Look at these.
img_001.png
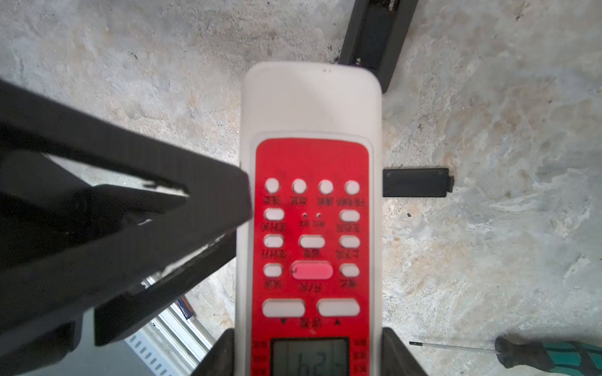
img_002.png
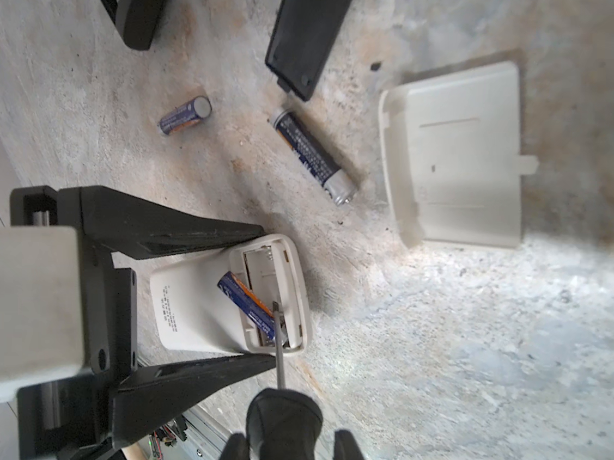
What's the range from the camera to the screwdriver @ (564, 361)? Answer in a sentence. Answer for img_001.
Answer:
The screwdriver @ (564, 361) has a depth from the camera of 18.8 cm.
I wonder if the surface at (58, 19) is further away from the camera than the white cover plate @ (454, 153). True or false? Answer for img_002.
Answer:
True.
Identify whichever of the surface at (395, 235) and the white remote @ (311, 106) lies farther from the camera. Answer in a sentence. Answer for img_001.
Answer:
From the camera's viewpoint, the farther of the surface at (395, 235) and the white remote @ (311, 106) is the surface at (395, 235).
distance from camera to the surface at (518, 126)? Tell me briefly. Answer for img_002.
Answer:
The scene depth at the surface at (518, 126) is 9.9 cm.
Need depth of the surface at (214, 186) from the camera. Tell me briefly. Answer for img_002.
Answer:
The depth of the surface at (214, 186) is 20.5 cm.
